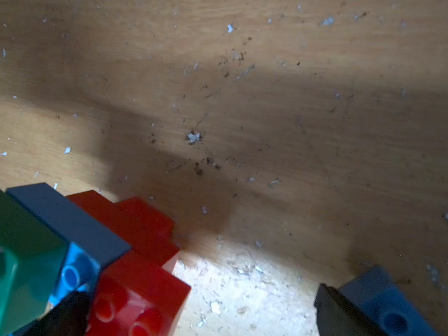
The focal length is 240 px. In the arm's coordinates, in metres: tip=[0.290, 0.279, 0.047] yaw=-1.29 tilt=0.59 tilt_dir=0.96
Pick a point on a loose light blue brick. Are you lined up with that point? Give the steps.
Loose light blue brick: at (400, 321)
Spot straight below the gripper: (196, 303)
Error right in the image: about 0.069 m
Error up in the image: about 0.001 m
Image right, in the arm's axes = (cos(yaw), sin(yaw)) = (cos(-1.29), sin(-1.29)) = (0.277, -0.961)
Image up, in the arm's axes = (-sin(yaw), cos(yaw)) = (0.961, 0.277)
Move = error right * image right + error up * image up = 0.069 * (0.277, -0.961) + 0.001 * (0.961, 0.277) = (0.020, -0.066) m
Target = tip + move = (0.290, 0.279) + (0.020, -0.066) = (0.310, 0.213) m
Distance to move = sqrt(0.020^2 + (-0.066)^2) = 0.069 m
Lined up (within 0.02 m)? 0.069 >= 0.02, so no
